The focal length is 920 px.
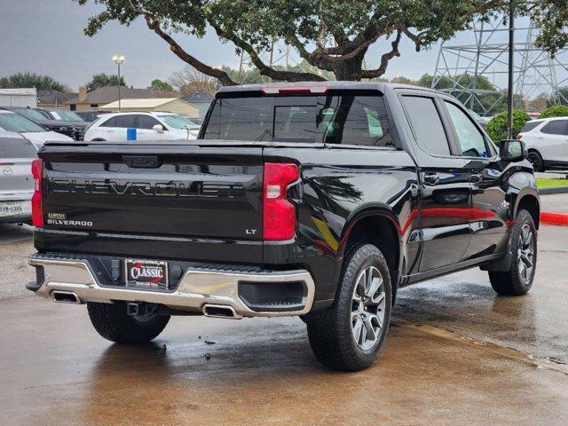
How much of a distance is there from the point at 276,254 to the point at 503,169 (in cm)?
369

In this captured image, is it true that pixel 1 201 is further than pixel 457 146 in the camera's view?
Yes

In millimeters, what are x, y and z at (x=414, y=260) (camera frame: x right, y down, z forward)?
(976, 354, 6887)

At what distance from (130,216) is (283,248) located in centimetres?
105

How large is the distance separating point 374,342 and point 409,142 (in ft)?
5.22

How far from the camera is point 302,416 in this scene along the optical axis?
518 centimetres

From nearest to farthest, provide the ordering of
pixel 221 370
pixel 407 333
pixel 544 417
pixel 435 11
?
pixel 544 417 < pixel 221 370 < pixel 407 333 < pixel 435 11

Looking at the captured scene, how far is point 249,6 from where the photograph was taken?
26.4m

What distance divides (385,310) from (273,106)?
1.95 meters

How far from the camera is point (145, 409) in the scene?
5293 mm

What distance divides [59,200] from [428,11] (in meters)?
21.7

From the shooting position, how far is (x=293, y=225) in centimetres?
536

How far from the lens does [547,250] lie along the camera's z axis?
11922 millimetres

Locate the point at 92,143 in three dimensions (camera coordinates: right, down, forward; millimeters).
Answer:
(-1229, -448, 5938)

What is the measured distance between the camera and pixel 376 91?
6938 mm

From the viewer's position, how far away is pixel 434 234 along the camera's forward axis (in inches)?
279

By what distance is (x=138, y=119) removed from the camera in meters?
28.6

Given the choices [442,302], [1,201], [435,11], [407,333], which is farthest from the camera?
[435,11]

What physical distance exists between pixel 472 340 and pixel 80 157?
3.31 meters

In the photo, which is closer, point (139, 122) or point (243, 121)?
point (243, 121)

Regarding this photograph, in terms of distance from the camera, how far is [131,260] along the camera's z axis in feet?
18.7

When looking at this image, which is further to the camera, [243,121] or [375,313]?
[243,121]

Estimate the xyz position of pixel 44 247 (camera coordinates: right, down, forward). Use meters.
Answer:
(-1.58, 0.23, 6.10)
